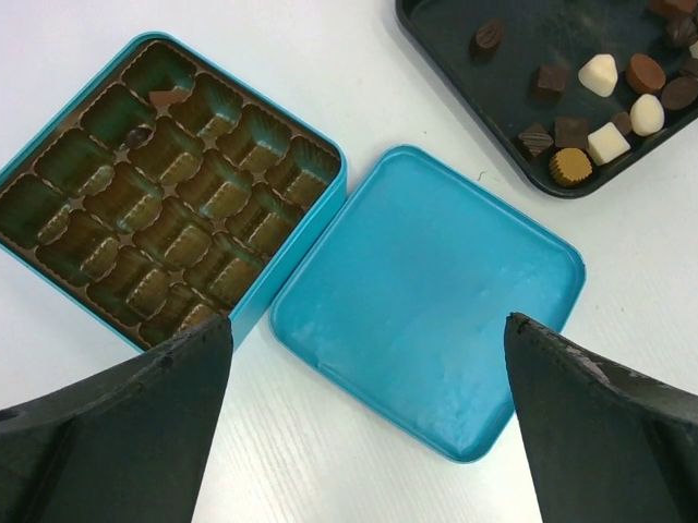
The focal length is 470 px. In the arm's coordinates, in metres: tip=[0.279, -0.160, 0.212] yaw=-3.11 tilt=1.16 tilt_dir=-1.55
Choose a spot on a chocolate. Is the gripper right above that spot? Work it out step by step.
Chocolate: at (646, 78)
Spot straight below the gripper: (360, 363)
Gap right in the image: about 0.239 m
Gap up in the image: about 0.234 m
Image right, in the arm's axes = (cos(yaw), sin(yaw)) = (cos(-3.11), sin(-3.11)) = (-1.000, -0.032)
Image up, in the arm's axes = (-sin(yaw), cos(yaw)) = (0.032, -1.000)
Move = gap right * image right + gap up * image up = 0.239 * (-1.000, -0.032) + 0.234 * (0.032, -1.000) = (-0.232, -0.242) m
New position = tip + move = (0.279, -0.160) + (-0.232, -0.242) = (0.047, -0.402) m
Distance to move = sqrt((-0.232)^2 + (-0.242)^2) = 0.335 m
Lined up (within 0.02 m)? 0.335 >= 0.02, so no
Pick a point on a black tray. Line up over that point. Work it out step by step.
Black tray: at (560, 29)
Spot straight below the gripper: (360, 363)
Gap right in the image: about 0.178 m
Gap up in the image: about 0.294 m
Image right, in the arm's axes = (cos(yaw), sin(yaw)) = (cos(-3.11), sin(-3.11)) = (-1.000, -0.032)
Image up, in the arm's axes = (-sin(yaw), cos(yaw)) = (0.032, -1.000)
Move = gap right * image right + gap up * image up = 0.178 * (-1.000, -0.032) + 0.294 * (0.032, -1.000) = (-0.169, -0.300) m
New position = tip + move = (0.279, -0.160) + (-0.169, -0.300) = (0.110, -0.460) m
Distance to move = sqrt((-0.169)^2 + (-0.300)^2) = 0.344 m
Lined up before moving (within 0.02 m)? 0.344 >= 0.02, so no
